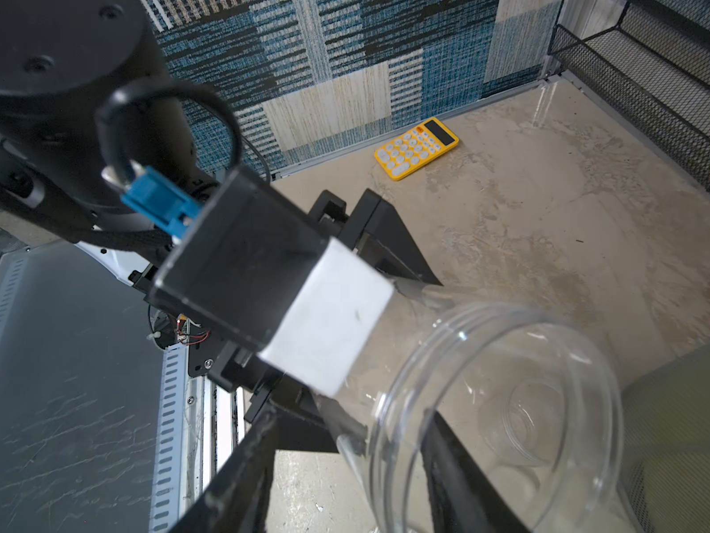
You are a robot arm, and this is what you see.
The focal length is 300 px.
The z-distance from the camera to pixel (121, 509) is 37.3 cm.
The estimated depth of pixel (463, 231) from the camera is 48.0 cm.
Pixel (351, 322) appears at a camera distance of 7.0 cm.
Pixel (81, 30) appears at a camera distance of 8.1 cm.
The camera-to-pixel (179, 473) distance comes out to 38.2 cm.
